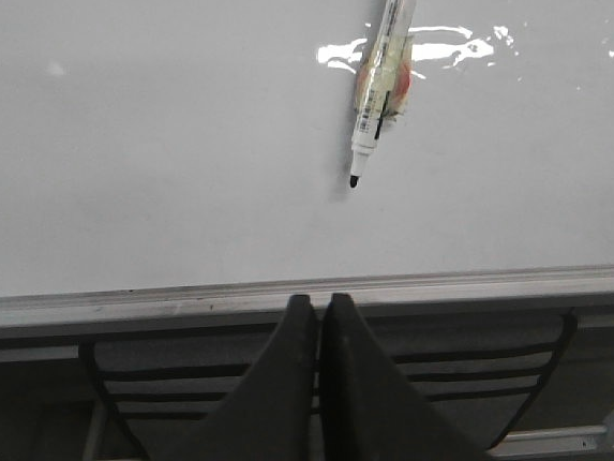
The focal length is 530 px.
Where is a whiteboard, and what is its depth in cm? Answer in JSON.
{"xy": [165, 117], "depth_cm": 30.1}
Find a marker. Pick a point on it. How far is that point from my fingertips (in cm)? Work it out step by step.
Where the fingertips would meet: at (318, 332), depth ≈ 11.6 cm
Marker: at (387, 53), depth ≈ 27.7 cm
Forward = object depth - fingertip depth = 27.7 - 11.6 = 16.1 cm
Right of the fingertips ≈ 3.6 cm
Down from the fingertips ≈ -10.1 cm
Total distance = sqrt(forward^2 + right^2 + down^2) = sqrt(16.1^2 + 3.6^2 + (-10.1)^2) = 19.3 cm
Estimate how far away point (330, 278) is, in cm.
33.1
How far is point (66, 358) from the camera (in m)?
0.42
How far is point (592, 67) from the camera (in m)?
0.31
